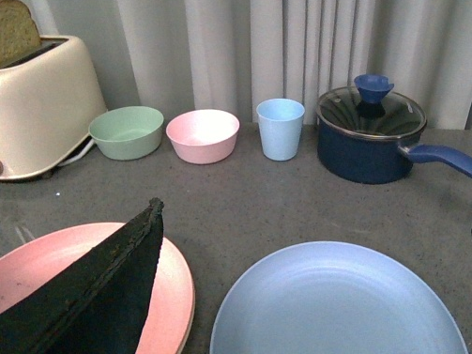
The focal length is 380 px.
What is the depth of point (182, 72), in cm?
70.9
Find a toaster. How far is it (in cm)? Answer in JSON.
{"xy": [43, 100], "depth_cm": 53.4}
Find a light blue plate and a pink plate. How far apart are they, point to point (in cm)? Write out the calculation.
Light blue plate: at (318, 297), depth ≈ 38.8 cm
Pink plate: at (18, 273), depth ≈ 38.1 cm
Gap across the image ≈ 31.0 cm
Depth gap = 38.8 − 38.1 = 0.7 cm
Straight-line distance = √(gap across the image² + depth gap²) = √(31.0² + 0.7²) = 31.0 cm
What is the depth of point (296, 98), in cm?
69.6
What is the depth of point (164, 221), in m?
0.484
